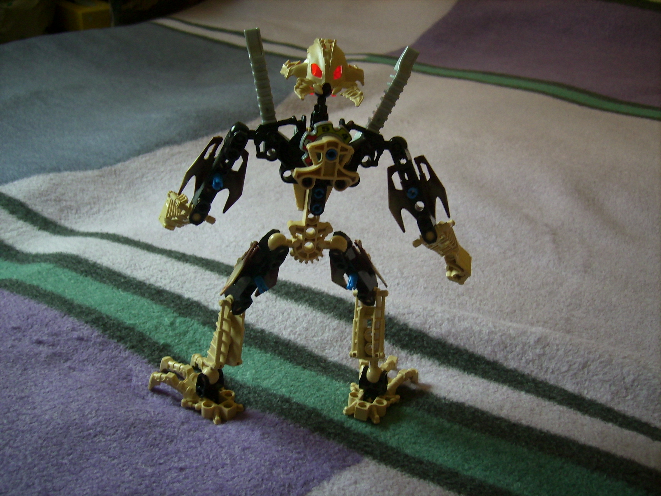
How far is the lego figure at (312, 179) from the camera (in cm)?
33.3
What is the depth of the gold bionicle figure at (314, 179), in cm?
33.3
